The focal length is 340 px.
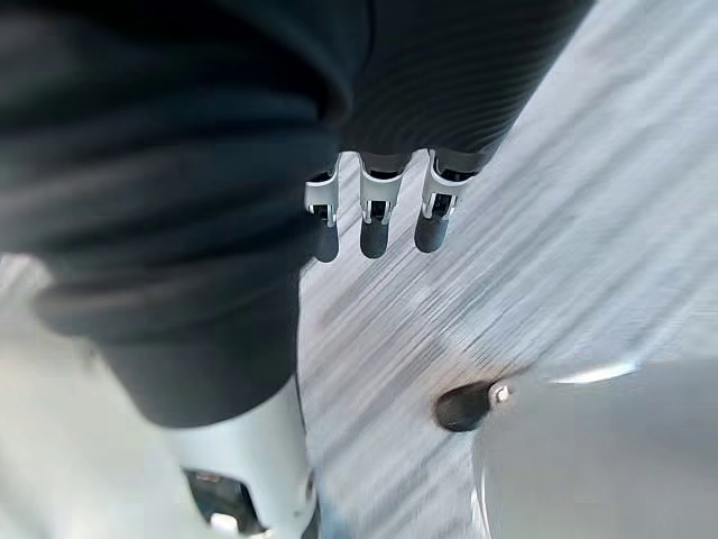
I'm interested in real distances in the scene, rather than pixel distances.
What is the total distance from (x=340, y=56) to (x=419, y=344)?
22.63 inches

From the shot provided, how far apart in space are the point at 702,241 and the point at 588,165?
0.204m

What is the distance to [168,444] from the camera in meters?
0.072

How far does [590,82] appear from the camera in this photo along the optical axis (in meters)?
0.618

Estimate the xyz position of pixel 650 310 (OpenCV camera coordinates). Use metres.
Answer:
(0.450, 0.041, 0.511)

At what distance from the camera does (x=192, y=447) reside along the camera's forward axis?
70 mm

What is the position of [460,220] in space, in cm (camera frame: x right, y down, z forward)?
(20.0, -11.5, 62.4)

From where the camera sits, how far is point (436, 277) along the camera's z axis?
2.004ft

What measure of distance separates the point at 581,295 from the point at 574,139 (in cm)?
28.2

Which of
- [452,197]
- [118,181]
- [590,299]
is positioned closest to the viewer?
[118,181]

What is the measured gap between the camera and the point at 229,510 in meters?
0.071

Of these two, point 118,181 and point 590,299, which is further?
point 590,299

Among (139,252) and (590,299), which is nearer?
(139,252)

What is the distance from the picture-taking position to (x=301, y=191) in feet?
0.199

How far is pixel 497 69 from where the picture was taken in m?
0.058

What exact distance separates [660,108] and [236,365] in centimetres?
81.5

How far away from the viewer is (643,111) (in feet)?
1.905

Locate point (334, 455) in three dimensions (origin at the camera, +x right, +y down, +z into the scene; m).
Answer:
(-0.029, 0.299, 0.590)

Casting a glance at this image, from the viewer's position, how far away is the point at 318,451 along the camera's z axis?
0.600 m

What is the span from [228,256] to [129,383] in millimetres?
33

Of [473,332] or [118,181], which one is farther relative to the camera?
[473,332]

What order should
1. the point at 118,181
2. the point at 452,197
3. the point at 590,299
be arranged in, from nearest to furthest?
1. the point at 118,181
2. the point at 452,197
3. the point at 590,299

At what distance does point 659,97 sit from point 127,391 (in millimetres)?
845
